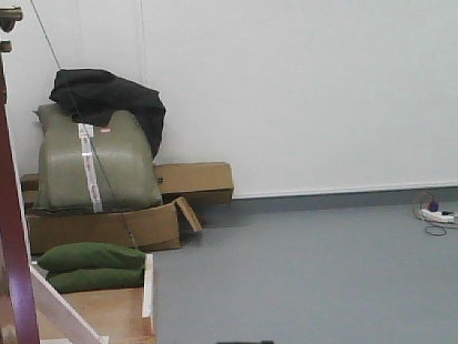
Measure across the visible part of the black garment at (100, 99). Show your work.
Physical size ≈ 61.5 cm
Endpoints: (55, 79), (162, 127)
Apparent size = sqrt((162 - 55)^2 + (127 - 79)^2) = 117 px
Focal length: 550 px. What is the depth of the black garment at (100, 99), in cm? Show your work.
Distance = focal length * physical size / apparent size = 550 * 61.5 / 117 = 289.1 cm
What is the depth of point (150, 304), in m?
2.11
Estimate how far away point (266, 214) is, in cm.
346.1
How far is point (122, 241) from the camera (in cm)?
287.2
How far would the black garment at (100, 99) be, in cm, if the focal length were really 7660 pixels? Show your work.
Distance = focal length * physical size / apparent size = 7660 * 61.5 / 117 = 4026.4 cm
